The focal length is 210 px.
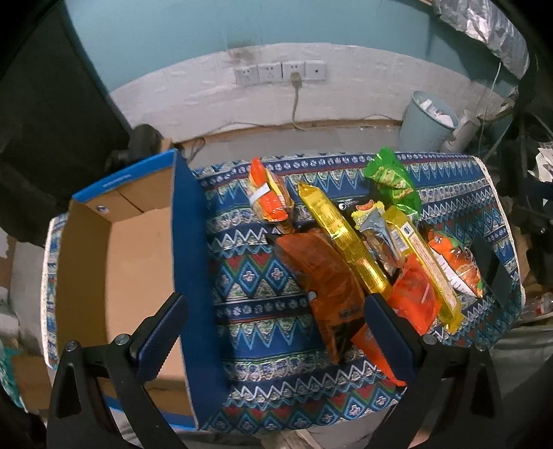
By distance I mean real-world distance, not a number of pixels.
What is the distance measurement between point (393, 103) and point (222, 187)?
92.9cm

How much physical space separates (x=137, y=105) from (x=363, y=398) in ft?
3.502

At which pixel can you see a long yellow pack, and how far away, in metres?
(340,238), 0.255 metres

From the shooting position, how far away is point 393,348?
68mm

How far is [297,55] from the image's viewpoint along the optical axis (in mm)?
549

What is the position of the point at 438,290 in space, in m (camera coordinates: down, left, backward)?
(0.082, -0.229, -0.223)

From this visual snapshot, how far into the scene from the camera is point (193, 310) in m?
0.191

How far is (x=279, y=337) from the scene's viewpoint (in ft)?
0.776

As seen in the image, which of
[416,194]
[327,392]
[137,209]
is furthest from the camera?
[137,209]

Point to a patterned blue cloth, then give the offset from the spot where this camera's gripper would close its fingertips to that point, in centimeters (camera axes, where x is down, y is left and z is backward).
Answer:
(256, 283), offset (2.9, 2.3, -12.8)

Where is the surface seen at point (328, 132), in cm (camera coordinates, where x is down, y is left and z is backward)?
(-45.3, -24.3, -86.2)

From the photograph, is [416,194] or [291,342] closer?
[291,342]

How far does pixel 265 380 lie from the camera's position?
20.9cm

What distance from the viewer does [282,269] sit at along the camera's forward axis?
273mm

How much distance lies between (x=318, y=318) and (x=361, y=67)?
2.861 feet

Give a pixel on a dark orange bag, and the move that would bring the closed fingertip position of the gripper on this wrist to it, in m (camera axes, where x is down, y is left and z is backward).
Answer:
[325,276], offset (0.011, -0.052, -0.079)

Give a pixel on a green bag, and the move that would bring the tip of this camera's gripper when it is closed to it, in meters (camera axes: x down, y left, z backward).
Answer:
(394, 180), offset (-0.108, -0.168, -0.126)

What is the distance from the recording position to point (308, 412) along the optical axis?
190 millimetres

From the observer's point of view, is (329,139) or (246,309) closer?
(246,309)

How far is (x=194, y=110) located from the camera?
713 millimetres

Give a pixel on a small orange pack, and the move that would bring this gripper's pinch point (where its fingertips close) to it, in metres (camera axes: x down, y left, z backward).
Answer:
[268,200], offset (-0.069, 0.007, -0.096)

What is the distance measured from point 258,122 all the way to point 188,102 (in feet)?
1.036

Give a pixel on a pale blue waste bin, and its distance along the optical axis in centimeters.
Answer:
(427, 123), 57.4 centimeters
